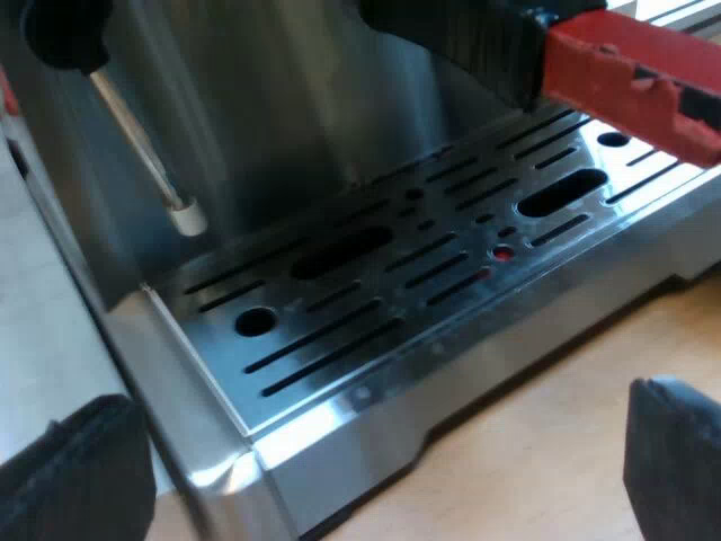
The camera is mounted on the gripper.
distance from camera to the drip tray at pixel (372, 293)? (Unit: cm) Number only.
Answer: 30.6
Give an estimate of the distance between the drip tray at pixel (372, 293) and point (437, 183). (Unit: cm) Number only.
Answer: 9.3
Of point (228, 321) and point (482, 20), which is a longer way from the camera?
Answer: point (228, 321)
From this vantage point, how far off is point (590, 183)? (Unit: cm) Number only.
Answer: 35.8
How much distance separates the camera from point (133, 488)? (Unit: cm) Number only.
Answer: 11.4
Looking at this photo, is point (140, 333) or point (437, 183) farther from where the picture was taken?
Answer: point (437, 183)
